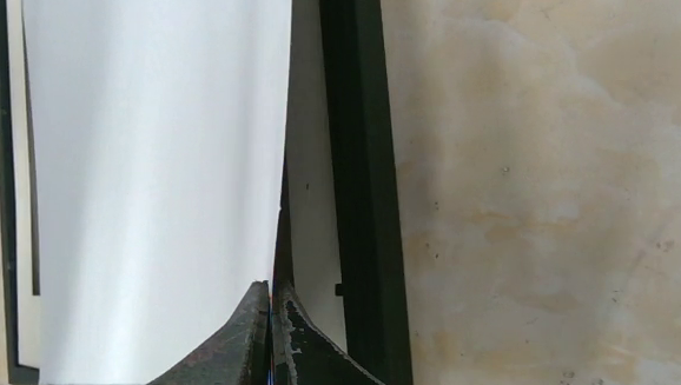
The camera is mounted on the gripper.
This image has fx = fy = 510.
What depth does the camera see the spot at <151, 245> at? The depth is 10in.
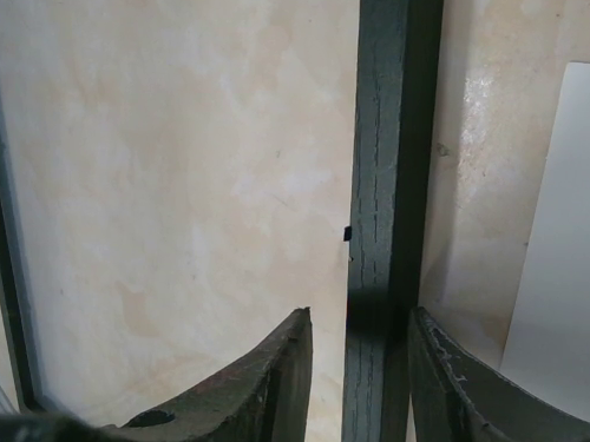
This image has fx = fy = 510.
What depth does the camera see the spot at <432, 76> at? The depth is 5in.
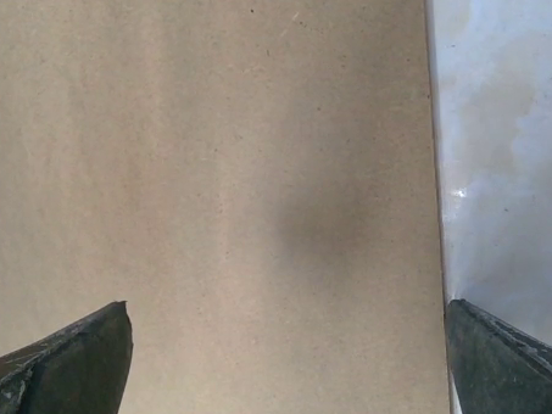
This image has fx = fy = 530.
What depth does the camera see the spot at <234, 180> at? The depth is 7in.
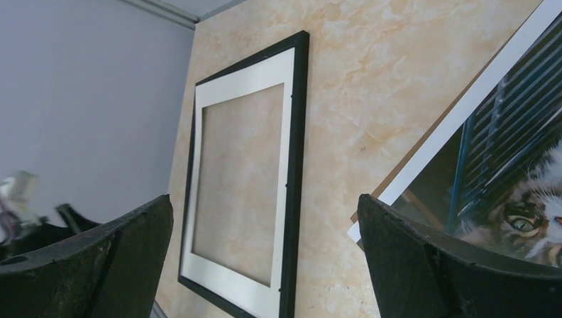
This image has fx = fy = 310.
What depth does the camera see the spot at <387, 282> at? The depth is 4in.
